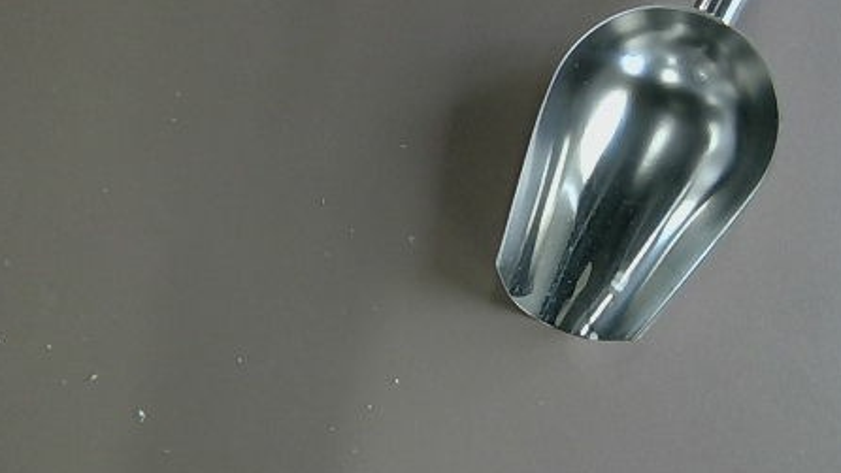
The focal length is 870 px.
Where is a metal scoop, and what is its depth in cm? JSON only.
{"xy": [649, 155], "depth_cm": 37.6}
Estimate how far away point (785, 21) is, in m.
0.406
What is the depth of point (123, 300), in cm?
38.9
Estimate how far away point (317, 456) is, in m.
0.385
